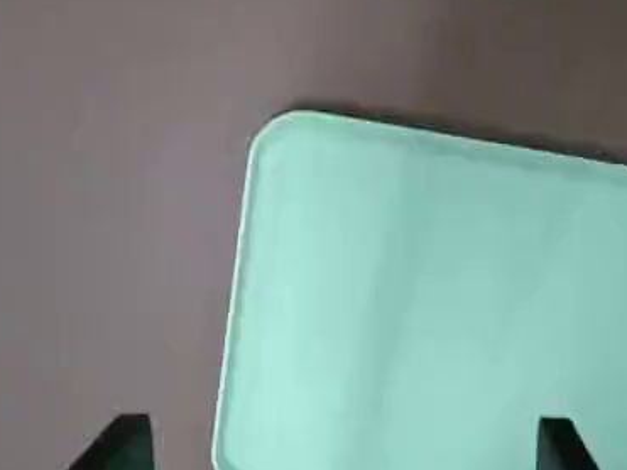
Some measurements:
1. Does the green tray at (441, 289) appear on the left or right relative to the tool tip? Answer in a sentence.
Pretty sure it's right.
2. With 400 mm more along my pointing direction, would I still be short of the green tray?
no
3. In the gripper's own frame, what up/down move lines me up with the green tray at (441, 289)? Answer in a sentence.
The gripper should go 33 mm down.
